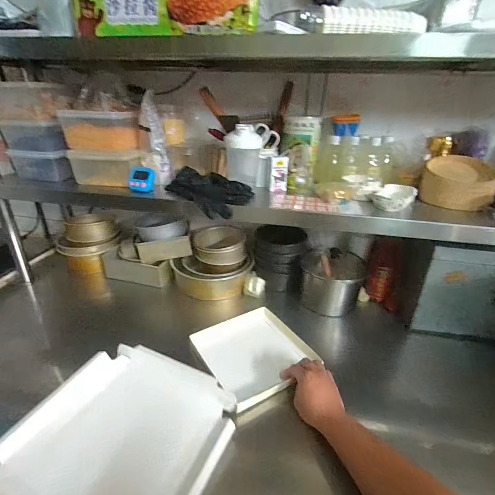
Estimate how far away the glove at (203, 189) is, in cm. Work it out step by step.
Edge pixels: (174, 177), (246, 204)
True size ~ 19.6 cm
Apparent size = sqrt((246 - 174)**2 + (204 - 177)**2) = 77 px
Focal length ~ 300 px
Depth = focal length * true size / apparent size = 300 * 19.6 / 77 = 76.4 cm
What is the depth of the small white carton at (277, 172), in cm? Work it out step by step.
Edge pixels: (280, 156), (277, 193)
True size ~ 9.8 cm
Apparent size = sqrt((280 - 277)**2 + (193 - 156)**2) = 37 px
Depth = focal length * true size / apparent size = 300 * 9.8 / 37 = 79.5 cm
